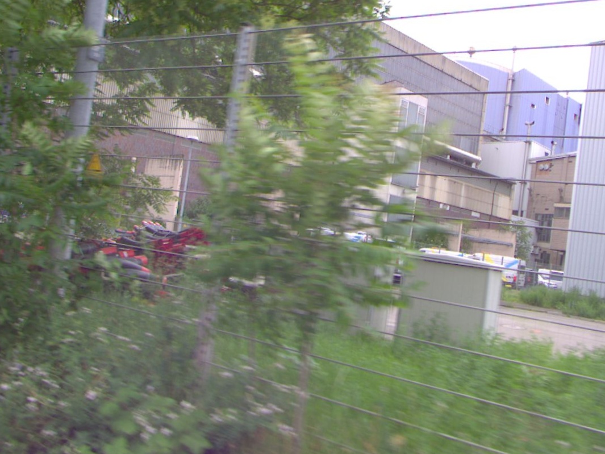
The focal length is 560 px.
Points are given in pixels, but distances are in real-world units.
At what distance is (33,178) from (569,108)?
370 cm

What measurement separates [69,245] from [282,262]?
6.80 feet

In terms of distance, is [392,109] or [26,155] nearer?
[392,109]

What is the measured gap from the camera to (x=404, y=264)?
2.46 m

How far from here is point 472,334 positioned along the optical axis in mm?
6407

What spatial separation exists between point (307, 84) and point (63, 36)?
2495 mm

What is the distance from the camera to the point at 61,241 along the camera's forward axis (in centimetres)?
396

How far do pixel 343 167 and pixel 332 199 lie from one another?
0.59 ft

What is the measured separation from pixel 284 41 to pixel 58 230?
9.98 feet

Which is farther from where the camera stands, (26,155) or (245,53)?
(26,155)

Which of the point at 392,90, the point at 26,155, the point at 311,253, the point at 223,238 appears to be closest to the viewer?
the point at 392,90

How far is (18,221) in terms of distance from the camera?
3992mm

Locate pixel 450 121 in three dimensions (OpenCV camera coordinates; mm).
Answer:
(724, -493, 2706)

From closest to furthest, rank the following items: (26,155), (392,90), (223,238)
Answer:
(392,90) < (223,238) < (26,155)

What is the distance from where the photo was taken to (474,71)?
2758 millimetres

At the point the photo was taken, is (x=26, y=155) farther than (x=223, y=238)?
Yes

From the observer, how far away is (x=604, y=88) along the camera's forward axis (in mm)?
2378

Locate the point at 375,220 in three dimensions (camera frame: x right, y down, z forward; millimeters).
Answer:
(340, -29, 2577)

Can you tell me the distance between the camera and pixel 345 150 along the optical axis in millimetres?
2575

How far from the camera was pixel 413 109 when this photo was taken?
2802 millimetres

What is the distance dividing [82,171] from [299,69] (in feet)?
7.62

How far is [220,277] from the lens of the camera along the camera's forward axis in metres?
2.45

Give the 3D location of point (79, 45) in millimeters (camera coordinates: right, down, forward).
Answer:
(-1677, -1325, 4320)
